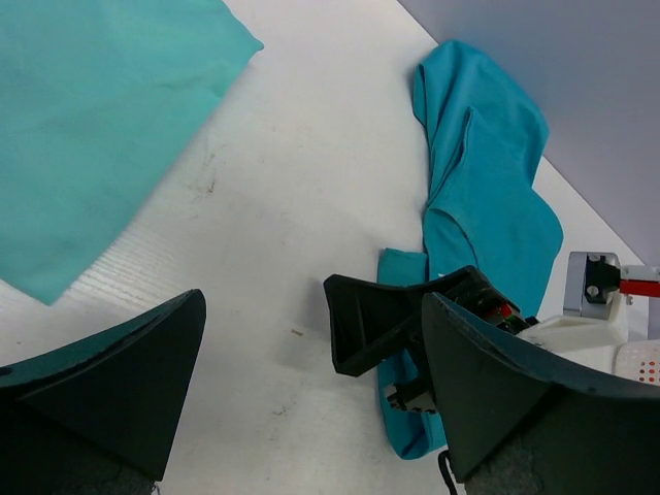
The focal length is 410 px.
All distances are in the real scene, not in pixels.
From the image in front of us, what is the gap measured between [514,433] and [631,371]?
26.95 inches

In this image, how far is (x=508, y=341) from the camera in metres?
0.095

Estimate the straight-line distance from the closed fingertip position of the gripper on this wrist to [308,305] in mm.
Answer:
171

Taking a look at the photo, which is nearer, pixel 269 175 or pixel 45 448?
pixel 45 448

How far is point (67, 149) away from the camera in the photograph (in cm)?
20.9

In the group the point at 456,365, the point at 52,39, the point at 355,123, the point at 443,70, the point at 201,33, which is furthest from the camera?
the point at 443,70

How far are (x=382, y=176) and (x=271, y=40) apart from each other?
148mm

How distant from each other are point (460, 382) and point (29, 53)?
24.5 centimetres

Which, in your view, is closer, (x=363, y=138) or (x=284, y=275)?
(x=284, y=275)

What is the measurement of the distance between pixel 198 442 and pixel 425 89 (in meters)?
0.363

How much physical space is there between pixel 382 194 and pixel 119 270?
229mm

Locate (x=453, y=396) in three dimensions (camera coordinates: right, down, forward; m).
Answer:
(0.035, 0.040, 0.112)

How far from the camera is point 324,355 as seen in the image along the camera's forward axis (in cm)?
32.2

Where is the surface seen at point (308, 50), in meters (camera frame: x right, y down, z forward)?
(-0.016, -0.172, 0.342)

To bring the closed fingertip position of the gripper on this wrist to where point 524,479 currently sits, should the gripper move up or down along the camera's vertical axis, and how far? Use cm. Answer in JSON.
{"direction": "down", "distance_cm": 2.4}

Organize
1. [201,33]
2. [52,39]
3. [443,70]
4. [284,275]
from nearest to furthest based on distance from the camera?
1. [52,39]
2. [201,33]
3. [284,275]
4. [443,70]

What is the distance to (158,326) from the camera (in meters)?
0.108

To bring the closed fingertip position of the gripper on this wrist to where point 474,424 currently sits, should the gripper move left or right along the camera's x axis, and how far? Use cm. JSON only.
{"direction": "right", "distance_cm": 4.0}

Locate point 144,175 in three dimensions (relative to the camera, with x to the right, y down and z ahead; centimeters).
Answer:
(-10.7, -4.5, 23.5)

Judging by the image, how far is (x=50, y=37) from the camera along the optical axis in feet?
0.667

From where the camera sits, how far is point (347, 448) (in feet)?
1.069

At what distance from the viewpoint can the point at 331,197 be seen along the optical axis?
34.1 centimetres

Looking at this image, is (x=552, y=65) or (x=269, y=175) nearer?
(x=269, y=175)

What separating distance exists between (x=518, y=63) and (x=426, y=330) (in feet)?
1.345

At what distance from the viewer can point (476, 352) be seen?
0.095 m

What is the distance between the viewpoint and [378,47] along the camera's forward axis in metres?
0.391

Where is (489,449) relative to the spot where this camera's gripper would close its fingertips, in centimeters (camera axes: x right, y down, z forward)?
(4.0, 2.6, -6.1)
